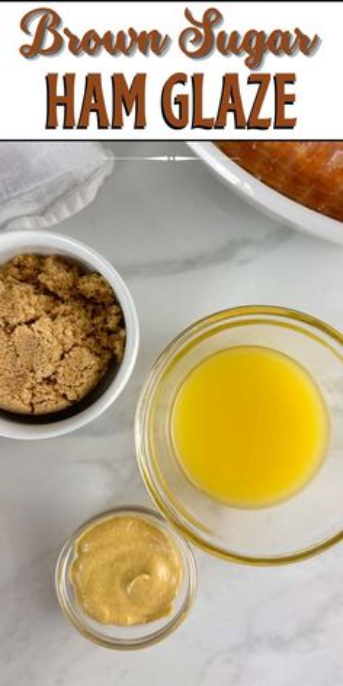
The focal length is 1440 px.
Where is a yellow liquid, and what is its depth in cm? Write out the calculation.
Location: (249, 426)
Edges: (228, 349), (271, 503)
Apparent size = √((271 - 228)² + (503 - 349)²) = 160 px
Actual size ≈ 7.0 cm
Depth = focal length × actual size / apparent size = 1440 × 7.0 / 160 = 63.0 cm
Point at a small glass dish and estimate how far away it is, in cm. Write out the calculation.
Location: (115, 631)
Edges: (70, 619), (192, 553)
Apparent size = √((192 - 70)² + (619 - 553)²) = 139 px
Actual size ≈ 6.4 cm
Depth = focal length × actual size / apparent size = 1440 × 6.4 / 139 = 66.3 cm
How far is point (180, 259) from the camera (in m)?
0.67
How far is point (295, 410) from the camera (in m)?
0.63
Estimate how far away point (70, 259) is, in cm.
63.2
